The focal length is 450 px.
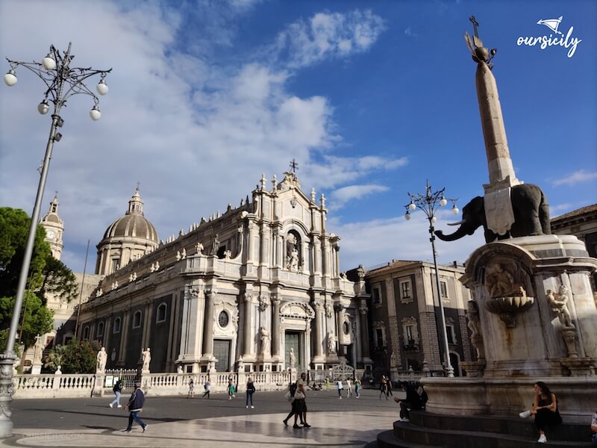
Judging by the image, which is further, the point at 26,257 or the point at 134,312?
the point at 134,312

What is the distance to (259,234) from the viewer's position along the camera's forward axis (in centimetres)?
3719

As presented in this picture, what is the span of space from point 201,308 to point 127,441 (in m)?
23.4

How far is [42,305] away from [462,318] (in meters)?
33.9

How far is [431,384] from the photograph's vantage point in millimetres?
8516

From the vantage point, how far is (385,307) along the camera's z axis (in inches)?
1609

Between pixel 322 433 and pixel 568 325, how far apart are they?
589 cm

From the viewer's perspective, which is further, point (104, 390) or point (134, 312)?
point (134, 312)

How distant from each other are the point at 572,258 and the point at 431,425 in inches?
159

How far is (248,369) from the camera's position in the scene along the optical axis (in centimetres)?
3244

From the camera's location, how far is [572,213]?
29.8 m

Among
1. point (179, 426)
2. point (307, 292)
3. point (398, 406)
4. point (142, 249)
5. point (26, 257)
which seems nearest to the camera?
point (26, 257)

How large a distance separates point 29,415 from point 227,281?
66.4 ft

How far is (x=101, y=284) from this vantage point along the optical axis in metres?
63.3

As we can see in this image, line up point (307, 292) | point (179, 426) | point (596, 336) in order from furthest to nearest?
point (307, 292), point (179, 426), point (596, 336)

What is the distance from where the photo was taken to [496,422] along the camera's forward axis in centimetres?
701

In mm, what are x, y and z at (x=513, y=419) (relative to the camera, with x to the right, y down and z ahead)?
(3284, 2976, 6840)

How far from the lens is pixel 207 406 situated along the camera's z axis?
18828 mm

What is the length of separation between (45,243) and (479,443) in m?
31.7

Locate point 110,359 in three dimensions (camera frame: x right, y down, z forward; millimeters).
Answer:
(-17674, 12704, 42062)

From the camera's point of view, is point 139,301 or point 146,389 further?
point 139,301

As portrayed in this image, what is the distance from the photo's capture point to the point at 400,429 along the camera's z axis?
827 cm

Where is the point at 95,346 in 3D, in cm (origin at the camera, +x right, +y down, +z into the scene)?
(-1807, 1088, 4000)
